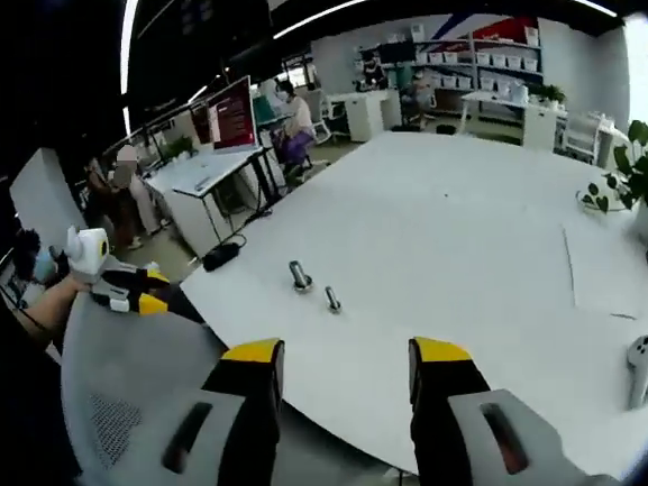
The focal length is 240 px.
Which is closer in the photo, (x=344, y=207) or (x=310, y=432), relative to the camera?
(x=310, y=432)

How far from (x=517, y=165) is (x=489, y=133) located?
363.5cm

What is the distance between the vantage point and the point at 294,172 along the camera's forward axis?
280.6cm

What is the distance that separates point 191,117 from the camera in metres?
4.49

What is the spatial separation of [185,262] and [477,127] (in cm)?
512.8

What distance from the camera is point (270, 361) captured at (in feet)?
0.28

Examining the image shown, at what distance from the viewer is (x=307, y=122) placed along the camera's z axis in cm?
249.1

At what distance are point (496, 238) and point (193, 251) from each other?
2804 millimetres

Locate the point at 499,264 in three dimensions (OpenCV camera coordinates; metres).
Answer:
(0.328, 0.043, 0.356)

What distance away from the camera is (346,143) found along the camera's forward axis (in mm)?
3714

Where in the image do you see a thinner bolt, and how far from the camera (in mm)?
[331,299], 376 mm

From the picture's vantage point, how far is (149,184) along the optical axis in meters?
2.49

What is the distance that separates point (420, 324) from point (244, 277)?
388 mm

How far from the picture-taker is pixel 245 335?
396 millimetres

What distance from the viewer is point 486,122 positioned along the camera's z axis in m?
3.52

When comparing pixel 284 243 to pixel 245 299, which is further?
pixel 284 243

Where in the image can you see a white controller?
(642, 366)

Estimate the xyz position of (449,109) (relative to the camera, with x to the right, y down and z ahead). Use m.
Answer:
(2.803, -3.023, 4.175)
